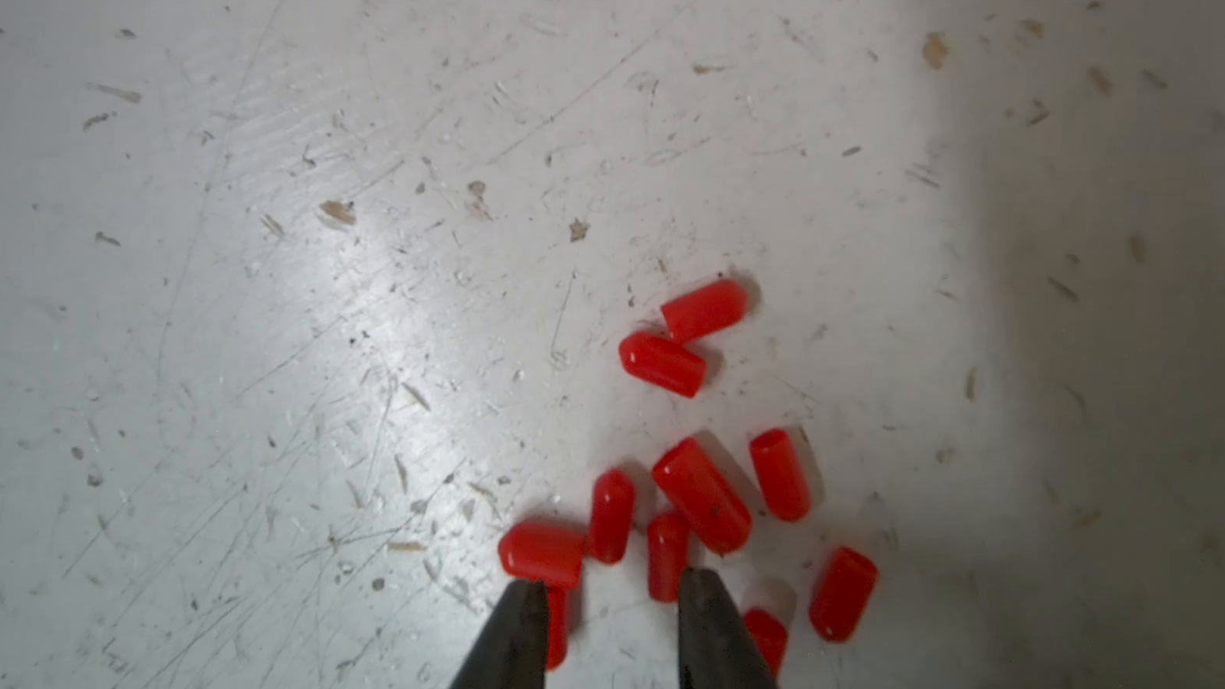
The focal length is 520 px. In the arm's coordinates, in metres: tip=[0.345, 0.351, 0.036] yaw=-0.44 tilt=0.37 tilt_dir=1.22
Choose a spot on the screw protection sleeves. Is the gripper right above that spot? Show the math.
Screw protection sleeves: at (703, 493)
Spot straight below the gripper: (603, 545)
Error right in the image ≈ 0.021 m
Error up in the image ≈ 0.014 m
Image right, in the arm's axes = (cos(yaw), sin(yaw)) = (cos(-0.44), sin(-0.44)) = (0.905, -0.426)
Image up, in the arm's axes = (-sin(yaw), cos(yaw)) = (0.426, 0.905)
Move = error right × image right + error up × image up = 0.021 × (0.905, -0.426) + 0.014 × (0.426, 0.905) = (0.025, 0.004) m
New position = tip + move = (0.345, 0.351) + (0.025, 0.004) = (0.370, 0.355) m
Length of the move = √(0.025² + 0.004²) = 0.025 m
Lined up (within 0.02 m)? 0.025 ≥ 0.02, so no
